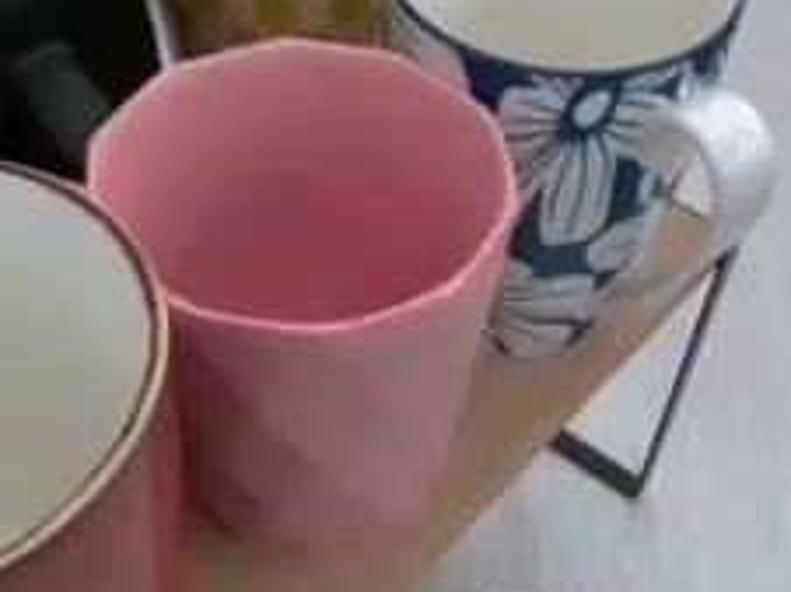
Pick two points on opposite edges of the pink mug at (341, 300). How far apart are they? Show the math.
True size ~ 11.4 cm
Opposite edges: (240, 50), (423, 501)
Apparent size = sqrt((423 - 240)**2 + (501 - 50)**2) = 487 px
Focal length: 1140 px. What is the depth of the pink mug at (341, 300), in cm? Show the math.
Depth = focal length * true size / apparent size = 1140 * 11.4 / 487 = 26.7 cm
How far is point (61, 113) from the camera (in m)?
0.256
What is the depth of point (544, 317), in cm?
30.9
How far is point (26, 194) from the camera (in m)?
0.196
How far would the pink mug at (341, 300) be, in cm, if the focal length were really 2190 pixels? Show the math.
Depth = focal length * true size / apparent size = 2190 * 11.4 / 487 = 51.3 cm
